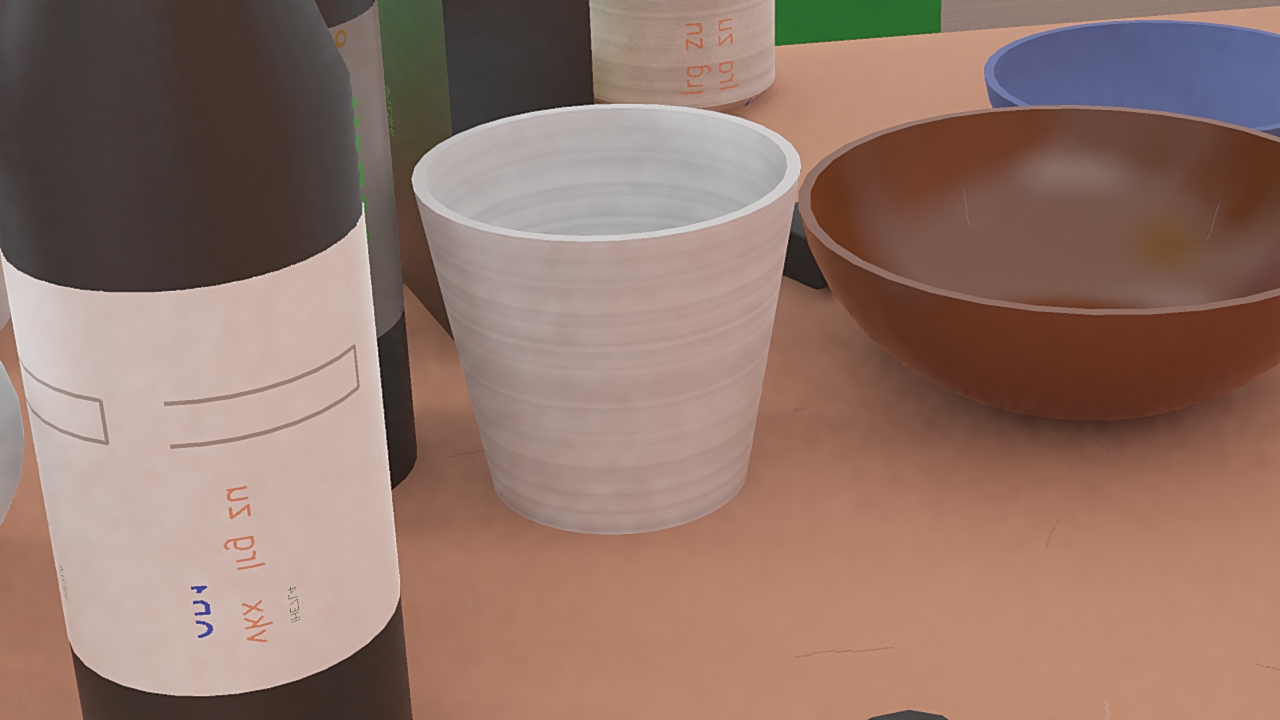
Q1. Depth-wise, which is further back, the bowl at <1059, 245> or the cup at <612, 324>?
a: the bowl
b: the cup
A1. a

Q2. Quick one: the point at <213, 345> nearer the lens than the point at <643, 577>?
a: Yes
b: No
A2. a

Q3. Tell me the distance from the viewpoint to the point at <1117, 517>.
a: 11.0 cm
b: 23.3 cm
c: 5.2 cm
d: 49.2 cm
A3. d

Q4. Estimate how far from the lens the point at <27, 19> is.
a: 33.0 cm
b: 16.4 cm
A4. a

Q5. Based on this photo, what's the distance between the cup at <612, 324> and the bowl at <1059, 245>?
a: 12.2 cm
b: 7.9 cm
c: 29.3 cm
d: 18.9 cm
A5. d

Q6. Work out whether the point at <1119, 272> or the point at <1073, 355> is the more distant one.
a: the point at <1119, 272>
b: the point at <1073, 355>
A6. a

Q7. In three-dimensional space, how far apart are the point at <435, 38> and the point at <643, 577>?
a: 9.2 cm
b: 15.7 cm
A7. b

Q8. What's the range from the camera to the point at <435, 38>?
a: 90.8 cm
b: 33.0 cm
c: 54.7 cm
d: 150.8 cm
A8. c

